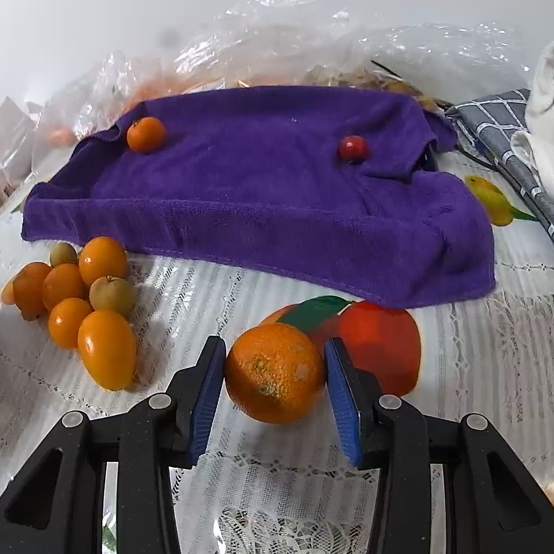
Find the true width of the large orange at 273,380. (in cm) A rough figure will do. Reply in plain English. If something is missing from the image, reply 'unknown'. Roughly 4 centimetres.
Find a tiny red fruit. Give the pixel, then the depth in cm. If something is missing from the image, reply 'unknown'. 352,147, 21 centimetres
Point to a purple towel. If something is missing from the image, reply 'unknown'. 269,191
